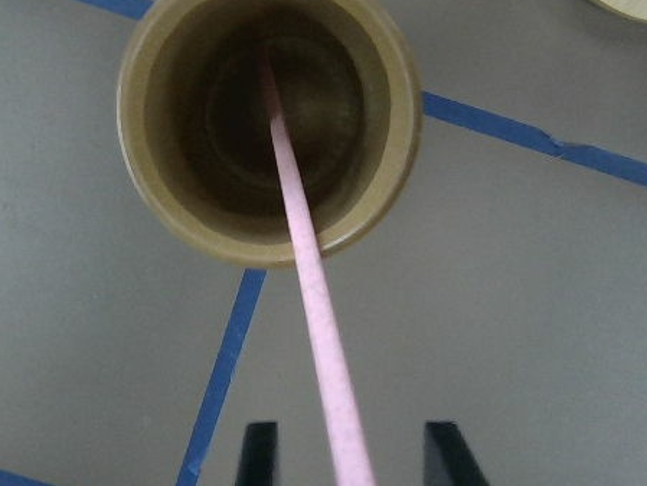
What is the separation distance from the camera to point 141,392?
32.4 cm

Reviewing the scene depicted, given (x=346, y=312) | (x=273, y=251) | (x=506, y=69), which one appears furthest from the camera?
(x=346, y=312)

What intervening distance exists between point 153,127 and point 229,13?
0.04 metres

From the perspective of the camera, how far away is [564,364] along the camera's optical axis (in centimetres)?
32.5

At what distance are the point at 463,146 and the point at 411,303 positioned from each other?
76 mm

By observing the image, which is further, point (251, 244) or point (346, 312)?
point (346, 312)

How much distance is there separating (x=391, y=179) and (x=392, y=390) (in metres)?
0.17

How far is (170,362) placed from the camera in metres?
0.32

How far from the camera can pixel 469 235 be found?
311 mm

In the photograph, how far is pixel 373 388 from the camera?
32.5 centimetres

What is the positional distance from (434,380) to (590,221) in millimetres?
103

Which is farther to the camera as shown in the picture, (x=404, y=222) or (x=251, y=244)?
(x=404, y=222)

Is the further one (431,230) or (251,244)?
(431,230)

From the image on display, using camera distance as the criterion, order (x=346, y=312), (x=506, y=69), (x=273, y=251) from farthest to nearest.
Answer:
(x=346, y=312)
(x=506, y=69)
(x=273, y=251)

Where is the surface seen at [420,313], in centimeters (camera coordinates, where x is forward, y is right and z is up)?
(31.8, 4.5, -3.3)

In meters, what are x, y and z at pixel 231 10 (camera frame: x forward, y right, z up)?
(0.197, -0.027, 0.069)

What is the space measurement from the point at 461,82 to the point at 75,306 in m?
0.21

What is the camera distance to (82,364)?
0.32 metres

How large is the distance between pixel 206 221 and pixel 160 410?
16.5 centimetres

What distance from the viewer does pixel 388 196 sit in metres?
0.18

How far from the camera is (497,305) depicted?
1.044 feet

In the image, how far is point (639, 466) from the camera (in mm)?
336

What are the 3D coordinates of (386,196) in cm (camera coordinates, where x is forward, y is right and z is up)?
(18.1, 1.7, 1.2)
